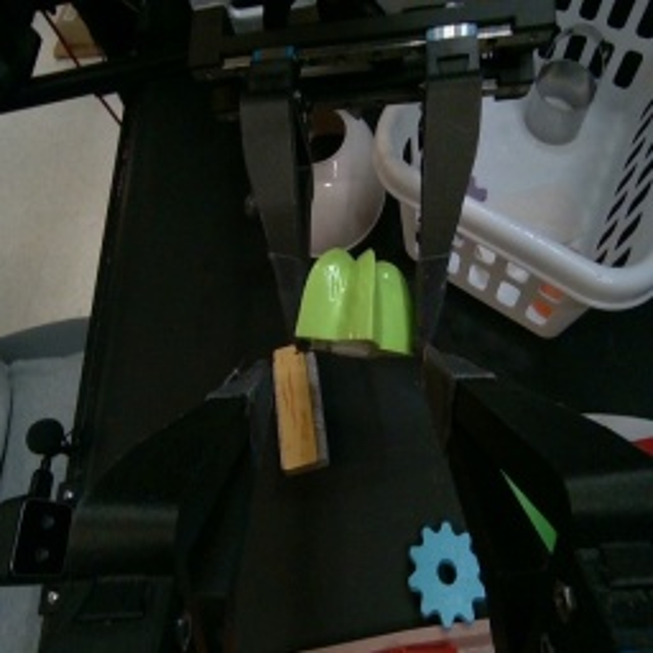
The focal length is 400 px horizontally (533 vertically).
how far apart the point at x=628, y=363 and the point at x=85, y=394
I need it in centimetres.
48.5 cm
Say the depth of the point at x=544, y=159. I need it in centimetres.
40.5 cm
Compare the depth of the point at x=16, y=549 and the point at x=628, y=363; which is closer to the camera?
the point at x=16, y=549
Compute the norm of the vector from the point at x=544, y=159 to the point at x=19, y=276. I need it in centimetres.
147.4 cm
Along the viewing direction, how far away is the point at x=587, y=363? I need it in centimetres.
33.7 cm
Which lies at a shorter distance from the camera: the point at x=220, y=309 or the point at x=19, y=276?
the point at x=220, y=309
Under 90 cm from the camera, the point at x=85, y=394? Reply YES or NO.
YES
